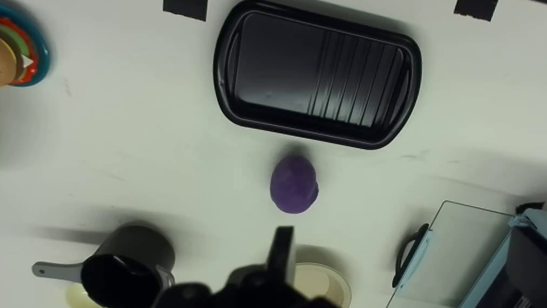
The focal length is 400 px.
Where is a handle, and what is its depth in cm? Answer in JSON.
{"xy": [46, 270], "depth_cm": 57.4}
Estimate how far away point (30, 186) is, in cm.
57.8
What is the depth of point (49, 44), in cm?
47.9
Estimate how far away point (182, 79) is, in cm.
51.0
